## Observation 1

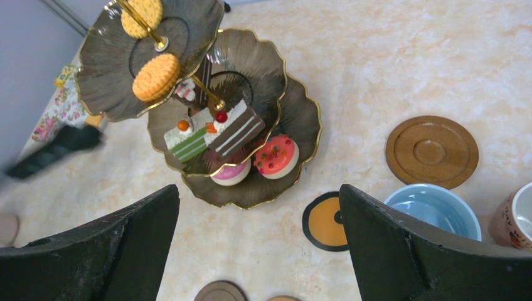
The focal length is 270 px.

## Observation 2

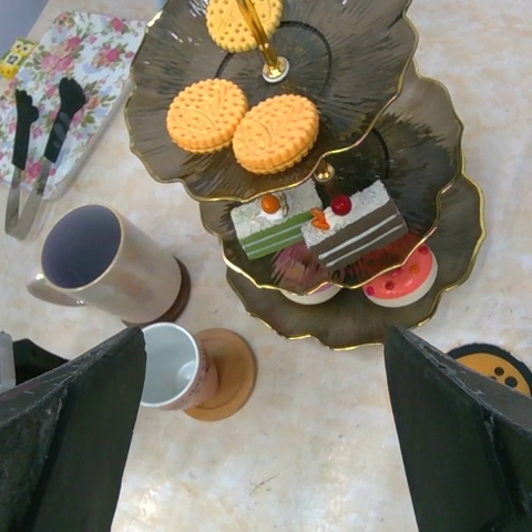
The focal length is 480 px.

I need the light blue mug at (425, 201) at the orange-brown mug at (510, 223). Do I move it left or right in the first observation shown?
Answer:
right
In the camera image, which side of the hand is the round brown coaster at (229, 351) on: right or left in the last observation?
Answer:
left
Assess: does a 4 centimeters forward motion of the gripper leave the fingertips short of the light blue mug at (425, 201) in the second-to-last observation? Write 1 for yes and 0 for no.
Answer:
1
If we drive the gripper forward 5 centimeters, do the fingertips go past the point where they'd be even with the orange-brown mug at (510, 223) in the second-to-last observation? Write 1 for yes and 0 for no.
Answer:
1
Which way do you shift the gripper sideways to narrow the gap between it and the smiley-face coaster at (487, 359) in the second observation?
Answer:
right
